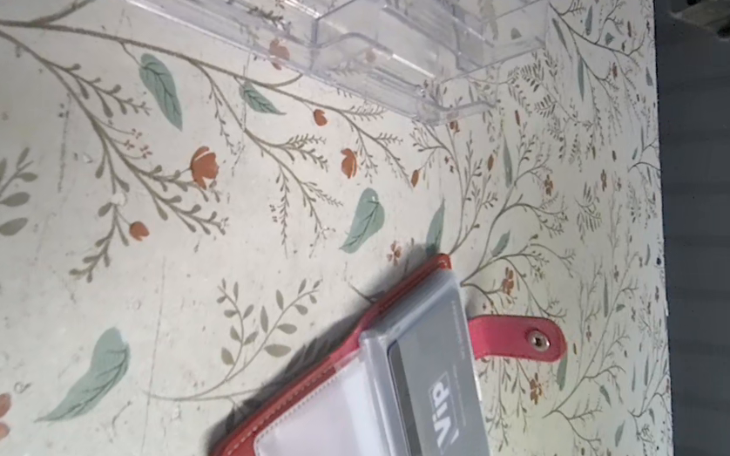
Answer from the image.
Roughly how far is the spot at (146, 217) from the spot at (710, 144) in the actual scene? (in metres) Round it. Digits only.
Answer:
0.73
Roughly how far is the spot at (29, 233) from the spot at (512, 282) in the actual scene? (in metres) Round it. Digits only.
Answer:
0.30
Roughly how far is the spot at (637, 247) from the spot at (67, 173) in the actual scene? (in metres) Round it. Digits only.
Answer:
0.58
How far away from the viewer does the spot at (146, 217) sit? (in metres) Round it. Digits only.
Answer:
0.16
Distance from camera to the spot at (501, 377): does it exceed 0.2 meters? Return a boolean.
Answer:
True
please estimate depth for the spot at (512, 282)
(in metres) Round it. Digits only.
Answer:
0.38
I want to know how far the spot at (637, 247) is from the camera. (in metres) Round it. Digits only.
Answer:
0.61
